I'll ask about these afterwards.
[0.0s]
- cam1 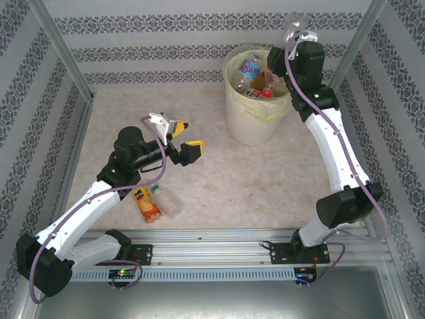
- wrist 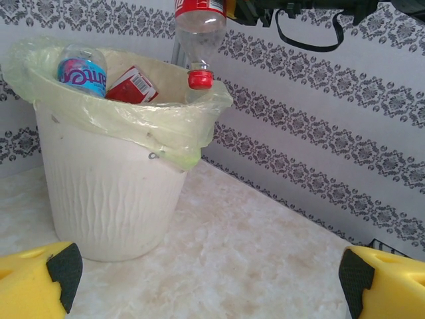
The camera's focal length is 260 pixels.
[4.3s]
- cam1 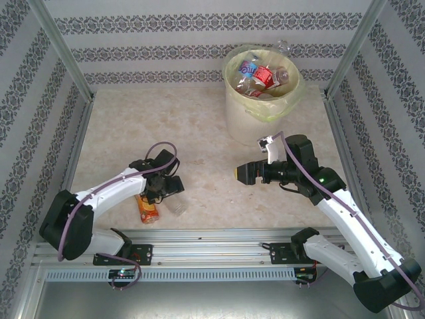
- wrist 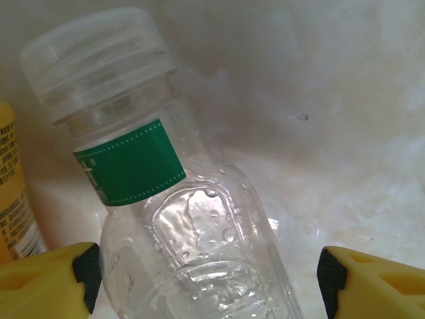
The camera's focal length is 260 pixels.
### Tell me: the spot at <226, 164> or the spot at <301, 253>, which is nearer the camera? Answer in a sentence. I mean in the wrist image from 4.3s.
It's the spot at <226, 164>.

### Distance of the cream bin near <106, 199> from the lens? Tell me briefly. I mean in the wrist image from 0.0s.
Roughly 36.0 centimeters.

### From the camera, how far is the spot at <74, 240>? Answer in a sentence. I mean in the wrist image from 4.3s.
It's about 12.6 centimeters away.

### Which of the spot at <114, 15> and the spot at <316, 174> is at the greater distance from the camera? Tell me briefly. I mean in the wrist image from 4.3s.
The spot at <316, 174>, by depth.

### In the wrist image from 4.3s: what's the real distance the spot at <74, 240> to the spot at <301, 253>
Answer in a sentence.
The distance is about 12.3 centimeters.

